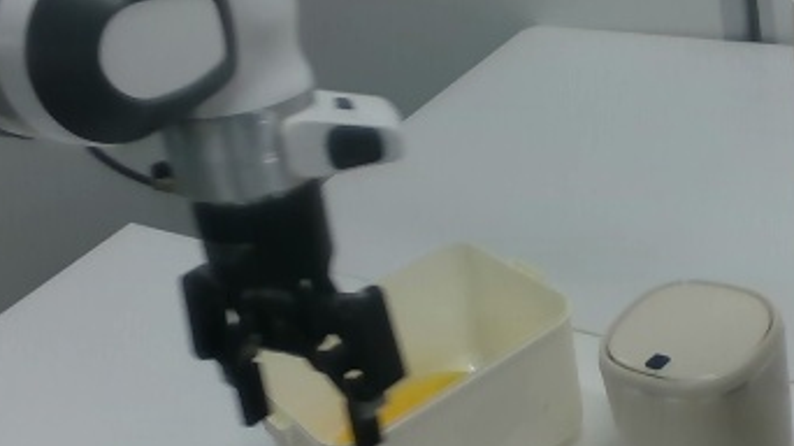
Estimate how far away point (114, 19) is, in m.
0.650
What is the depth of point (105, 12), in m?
0.646
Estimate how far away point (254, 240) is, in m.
0.772
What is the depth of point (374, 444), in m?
0.828
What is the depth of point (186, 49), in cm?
67.9
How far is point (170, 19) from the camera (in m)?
0.670
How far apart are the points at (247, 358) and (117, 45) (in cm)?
27.1
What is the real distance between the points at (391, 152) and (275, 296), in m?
0.112
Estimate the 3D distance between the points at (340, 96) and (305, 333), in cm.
13.6
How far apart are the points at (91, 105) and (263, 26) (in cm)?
11.2
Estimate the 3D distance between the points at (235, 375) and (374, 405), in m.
0.104
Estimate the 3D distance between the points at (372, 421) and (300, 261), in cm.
10.6
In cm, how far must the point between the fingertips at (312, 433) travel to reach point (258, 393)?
4.7
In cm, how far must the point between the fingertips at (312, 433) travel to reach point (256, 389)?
4.9
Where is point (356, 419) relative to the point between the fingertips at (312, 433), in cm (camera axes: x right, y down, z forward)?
3.1, -1.3, -4.4
